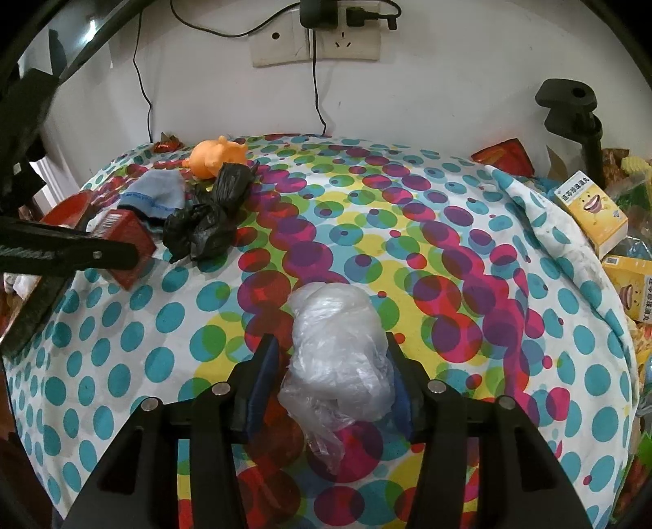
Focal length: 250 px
Looking through the camera, pixel [306, 381] is about 8.9 cm away.
Looking through the camera, pixel [205, 381] is about 11.6 cm away.
Looking through the camera, pixel [405, 248] is about 16.8 cm away.
Looking through the camera, pixel [255, 445] is about 9.6 cm away.
Looking through the camera, pixel [465, 411] is about 6.1 cm away.
